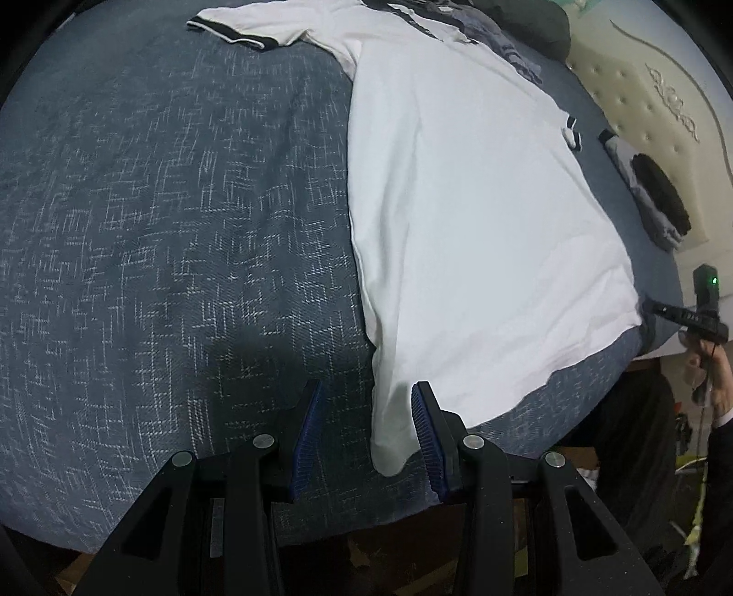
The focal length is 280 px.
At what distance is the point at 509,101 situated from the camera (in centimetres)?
31.0

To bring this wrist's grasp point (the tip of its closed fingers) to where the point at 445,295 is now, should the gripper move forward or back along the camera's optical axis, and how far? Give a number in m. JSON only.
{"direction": "forward", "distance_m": 0.037}

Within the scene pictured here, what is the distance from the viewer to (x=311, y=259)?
0.15 m

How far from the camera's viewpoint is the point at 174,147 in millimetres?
134

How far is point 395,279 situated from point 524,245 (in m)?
0.14

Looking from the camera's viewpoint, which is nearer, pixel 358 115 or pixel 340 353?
pixel 340 353

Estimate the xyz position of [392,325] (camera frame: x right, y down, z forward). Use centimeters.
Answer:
(1.4, 0.7, 14.9)

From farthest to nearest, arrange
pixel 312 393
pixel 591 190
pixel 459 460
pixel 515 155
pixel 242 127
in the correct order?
1. pixel 591 190
2. pixel 515 155
3. pixel 242 127
4. pixel 312 393
5. pixel 459 460

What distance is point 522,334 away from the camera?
0.18 meters

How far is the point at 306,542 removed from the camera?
0.385ft

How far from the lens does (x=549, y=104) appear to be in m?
0.39

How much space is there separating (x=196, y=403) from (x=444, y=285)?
154mm

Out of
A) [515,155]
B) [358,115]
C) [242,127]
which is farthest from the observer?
[515,155]

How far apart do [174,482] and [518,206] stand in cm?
29.8

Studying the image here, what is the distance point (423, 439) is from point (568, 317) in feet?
0.67

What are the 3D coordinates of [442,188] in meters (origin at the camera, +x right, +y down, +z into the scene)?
(0.056, -0.091, 0.188)

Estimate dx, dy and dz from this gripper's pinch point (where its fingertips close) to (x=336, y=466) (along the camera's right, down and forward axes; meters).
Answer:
(-0.015, 0.047, 0.003)

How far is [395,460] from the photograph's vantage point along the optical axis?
13.4cm

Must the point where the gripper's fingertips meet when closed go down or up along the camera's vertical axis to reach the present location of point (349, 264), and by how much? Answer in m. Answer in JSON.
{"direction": "up", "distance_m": 0.062}

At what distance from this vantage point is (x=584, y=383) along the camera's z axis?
0.721ft

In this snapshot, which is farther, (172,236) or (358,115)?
(358,115)

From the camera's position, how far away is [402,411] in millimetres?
141

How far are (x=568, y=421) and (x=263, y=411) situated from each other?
0.26 m

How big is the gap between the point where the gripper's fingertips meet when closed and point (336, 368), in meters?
0.02

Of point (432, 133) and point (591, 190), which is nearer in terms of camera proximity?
point (432, 133)

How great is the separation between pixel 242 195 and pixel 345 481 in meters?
0.17

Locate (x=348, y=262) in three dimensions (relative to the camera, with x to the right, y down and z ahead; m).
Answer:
(-0.010, -0.029, 0.161)
